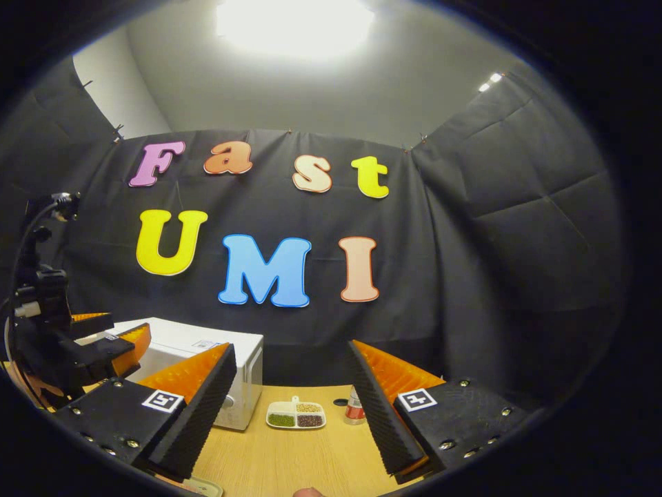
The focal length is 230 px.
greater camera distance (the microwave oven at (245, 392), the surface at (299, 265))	the surface at (299, 265)
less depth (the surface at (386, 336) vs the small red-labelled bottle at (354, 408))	the small red-labelled bottle at (354, 408)
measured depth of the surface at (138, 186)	28.9 in
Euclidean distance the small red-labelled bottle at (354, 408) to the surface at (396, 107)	103.7 in
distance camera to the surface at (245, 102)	67.7 in
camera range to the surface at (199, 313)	27.4 in
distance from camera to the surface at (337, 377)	28.7 in
